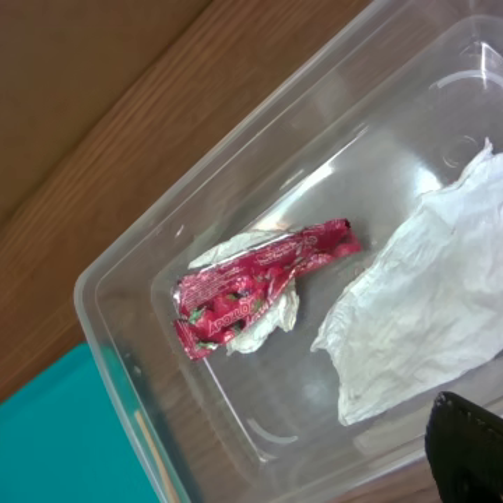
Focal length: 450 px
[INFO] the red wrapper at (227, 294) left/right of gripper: right
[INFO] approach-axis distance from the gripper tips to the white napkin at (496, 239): 17 cm
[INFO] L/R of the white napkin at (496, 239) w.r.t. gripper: right
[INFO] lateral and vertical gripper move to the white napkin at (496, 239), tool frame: 17 cm right, 3 cm down
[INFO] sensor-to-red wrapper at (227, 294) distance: 32 cm
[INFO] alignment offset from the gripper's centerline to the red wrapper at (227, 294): 1 cm right, 9 cm down
